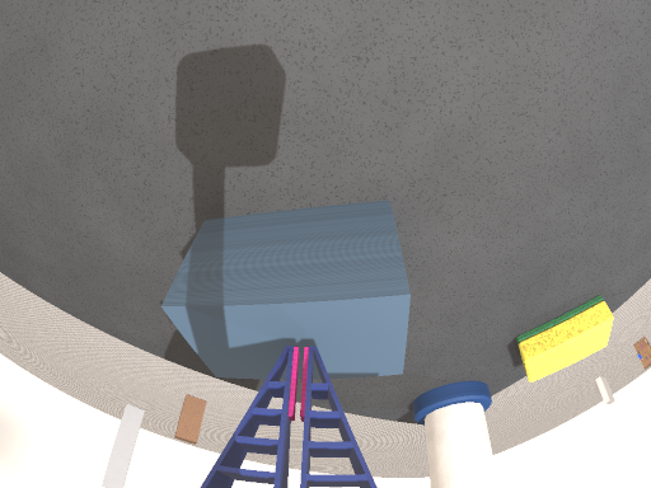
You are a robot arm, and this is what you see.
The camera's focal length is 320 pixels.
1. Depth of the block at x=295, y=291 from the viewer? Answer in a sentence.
The camera is 118 millimetres from the block at x=295, y=291.
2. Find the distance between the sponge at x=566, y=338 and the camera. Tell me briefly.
202 millimetres.
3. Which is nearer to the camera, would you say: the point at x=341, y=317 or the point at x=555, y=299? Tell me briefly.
Going with the point at x=341, y=317.
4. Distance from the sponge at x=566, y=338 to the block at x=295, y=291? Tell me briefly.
About 232 millimetres, straight-line.
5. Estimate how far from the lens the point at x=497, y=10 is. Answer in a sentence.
Its depth is about 94 millimetres.
